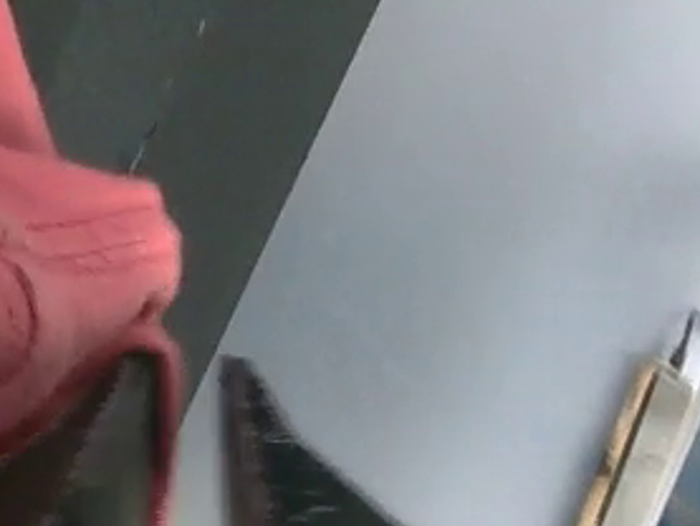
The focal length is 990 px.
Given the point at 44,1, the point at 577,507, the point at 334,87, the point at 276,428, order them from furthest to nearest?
the point at 577,507, the point at 334,87, the point at 44,1, the point at 276,428

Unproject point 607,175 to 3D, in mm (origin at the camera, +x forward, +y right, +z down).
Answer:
(430, 106, -37)

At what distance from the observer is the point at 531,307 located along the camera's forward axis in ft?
1.35

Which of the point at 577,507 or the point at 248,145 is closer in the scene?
the point at 248,145

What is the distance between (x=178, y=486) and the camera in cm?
26.8

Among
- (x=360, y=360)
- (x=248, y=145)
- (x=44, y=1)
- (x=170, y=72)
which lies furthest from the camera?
(x=360, y=360)

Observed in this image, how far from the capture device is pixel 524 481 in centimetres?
45.3

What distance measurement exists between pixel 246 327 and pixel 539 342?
185mm

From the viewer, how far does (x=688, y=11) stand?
447 millimetres

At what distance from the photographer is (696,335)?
1.887 ft

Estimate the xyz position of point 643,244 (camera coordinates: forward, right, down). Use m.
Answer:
(0.482, 0.135, -0.009)

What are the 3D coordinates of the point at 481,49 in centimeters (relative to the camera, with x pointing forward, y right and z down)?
(32.6, 4.1, -6.9)

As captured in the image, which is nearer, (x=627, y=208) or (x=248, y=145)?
(x=248, y=145)

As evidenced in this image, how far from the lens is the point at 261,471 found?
0.10 m

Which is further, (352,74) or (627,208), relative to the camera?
(627,208)

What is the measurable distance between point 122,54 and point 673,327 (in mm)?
410

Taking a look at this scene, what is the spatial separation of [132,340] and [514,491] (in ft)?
1.11

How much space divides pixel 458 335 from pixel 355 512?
11.22 inches

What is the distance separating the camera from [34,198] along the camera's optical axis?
0.12 m

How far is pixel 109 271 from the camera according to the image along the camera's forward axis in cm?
13.1

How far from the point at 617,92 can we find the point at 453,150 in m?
0.12

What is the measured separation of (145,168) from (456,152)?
13.5 cm

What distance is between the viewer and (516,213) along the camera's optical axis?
37.7cm
